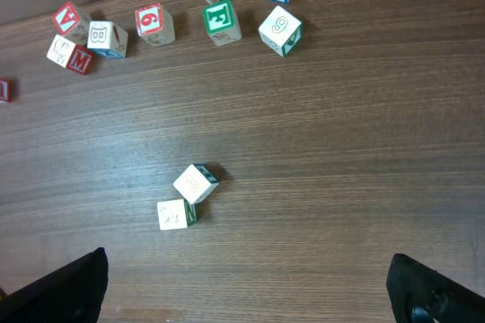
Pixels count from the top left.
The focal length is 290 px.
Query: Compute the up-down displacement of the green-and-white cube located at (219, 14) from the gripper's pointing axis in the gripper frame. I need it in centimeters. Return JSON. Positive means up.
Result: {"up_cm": 8.4}
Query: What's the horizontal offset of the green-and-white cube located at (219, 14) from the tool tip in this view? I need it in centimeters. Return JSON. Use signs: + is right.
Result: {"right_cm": -3.0}
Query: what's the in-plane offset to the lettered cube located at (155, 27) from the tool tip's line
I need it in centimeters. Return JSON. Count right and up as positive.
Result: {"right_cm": -9.9, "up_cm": 7.2}
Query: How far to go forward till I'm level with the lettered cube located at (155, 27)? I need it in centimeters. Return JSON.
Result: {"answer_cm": 26.4}
